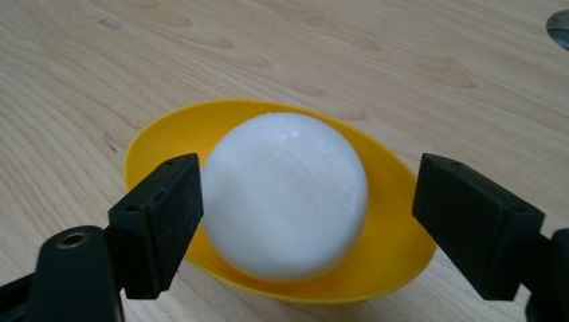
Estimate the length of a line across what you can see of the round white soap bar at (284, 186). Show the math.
Actual span ≈ 6.2 cm
Edges: (284, 113), (284, 281)
Apparent span = 281 - 113 = 168 px
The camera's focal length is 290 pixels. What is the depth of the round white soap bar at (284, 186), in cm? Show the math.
Distance from the camera = focal length * actual span / apparent span = 290 * 6.2 / 168 = 10.7 cm
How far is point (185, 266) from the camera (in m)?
0.156
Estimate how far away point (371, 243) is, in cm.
11.8
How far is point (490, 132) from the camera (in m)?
0.179
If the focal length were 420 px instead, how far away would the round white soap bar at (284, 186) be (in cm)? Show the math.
Distance from the camera = focal length * actual span / apparent span = 420 * 6.2 / 168 = 15.5 cm
